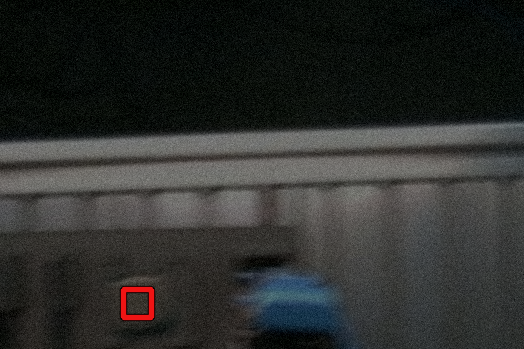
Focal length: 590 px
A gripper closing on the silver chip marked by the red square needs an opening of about 0.036 meters.
